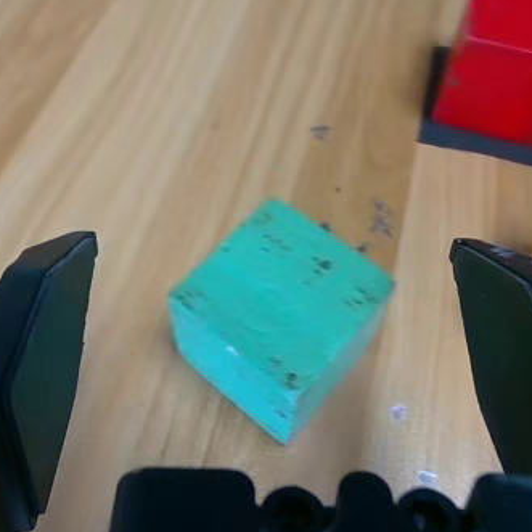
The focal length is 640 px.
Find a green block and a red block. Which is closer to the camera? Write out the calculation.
Green block: at (277, 314), depth: about 15.0 cm
Red block: at (519, 53), depth: about 20.4 cm
Compare the depths: 15.0 < 20.4
Answer: green block
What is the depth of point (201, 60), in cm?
26.0
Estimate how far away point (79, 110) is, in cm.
24.4
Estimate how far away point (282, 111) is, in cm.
24.3
